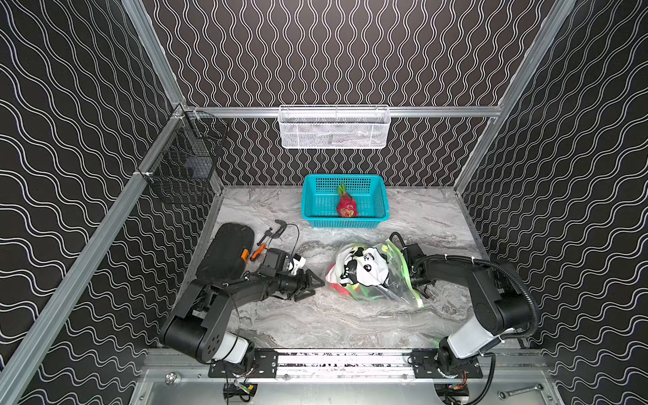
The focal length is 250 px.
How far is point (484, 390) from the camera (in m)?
0.698
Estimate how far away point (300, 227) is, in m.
1.085
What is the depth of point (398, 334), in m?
0.820
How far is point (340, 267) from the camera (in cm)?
84.2
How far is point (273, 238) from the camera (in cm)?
104.5
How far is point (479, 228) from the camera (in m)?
1.110
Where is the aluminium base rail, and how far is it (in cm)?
(291, 365), 77.2 cm
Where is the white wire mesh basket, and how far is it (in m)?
(332, 128), 1.053 m
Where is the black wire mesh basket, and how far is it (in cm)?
(188, 151), 102.5 cm
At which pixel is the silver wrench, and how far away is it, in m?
(502, 394), 0.710 m
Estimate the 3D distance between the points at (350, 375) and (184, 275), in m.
0.713
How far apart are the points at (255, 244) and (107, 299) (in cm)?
48.3
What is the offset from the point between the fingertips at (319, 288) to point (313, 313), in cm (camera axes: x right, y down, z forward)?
-2.1, 8.4, -0.5
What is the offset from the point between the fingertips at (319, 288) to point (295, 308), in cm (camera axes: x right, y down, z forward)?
-8.4, 7.3, 0.6
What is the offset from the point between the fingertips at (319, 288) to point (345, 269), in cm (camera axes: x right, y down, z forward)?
8.4, -7.8, -6.3
